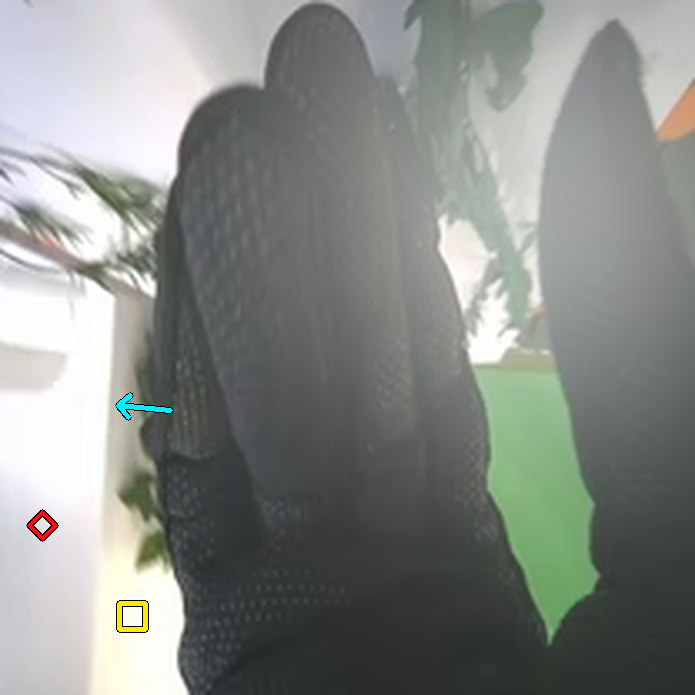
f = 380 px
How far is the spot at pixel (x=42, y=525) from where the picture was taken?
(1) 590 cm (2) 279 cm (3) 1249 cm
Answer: 2
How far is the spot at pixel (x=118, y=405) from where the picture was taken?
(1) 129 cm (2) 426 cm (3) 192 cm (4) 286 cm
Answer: 4
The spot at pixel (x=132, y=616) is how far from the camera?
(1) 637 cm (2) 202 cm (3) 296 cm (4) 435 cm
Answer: 3
